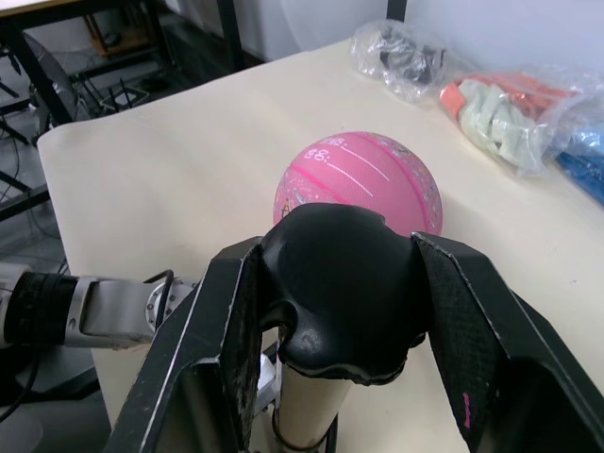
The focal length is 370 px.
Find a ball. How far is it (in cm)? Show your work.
Location: (361, 169)
Opposite edges: (284, 174), (437, 188)
Apparent size = √((437 − 284)² + (188 − 174)²) = 154 px
Actual size ≈ 15.7 cm
Depth = focal length × actual size / apparent size = 370 × 15.7 / 154 = 37.7 cm
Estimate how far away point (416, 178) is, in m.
0.35
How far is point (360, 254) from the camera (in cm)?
8.4
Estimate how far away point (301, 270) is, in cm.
8.1
